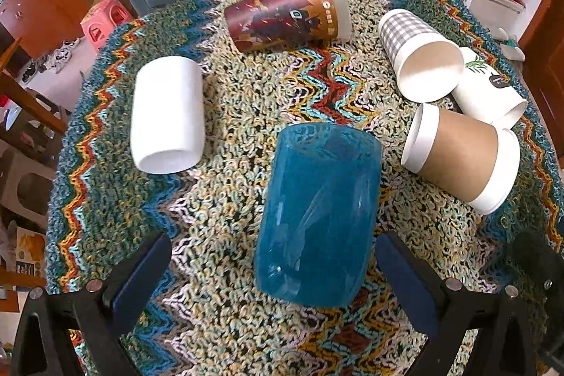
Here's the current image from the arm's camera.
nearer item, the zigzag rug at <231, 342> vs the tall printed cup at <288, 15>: The zigzag rug
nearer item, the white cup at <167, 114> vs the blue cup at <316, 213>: The blue cup
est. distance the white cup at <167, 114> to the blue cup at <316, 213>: 127 mm
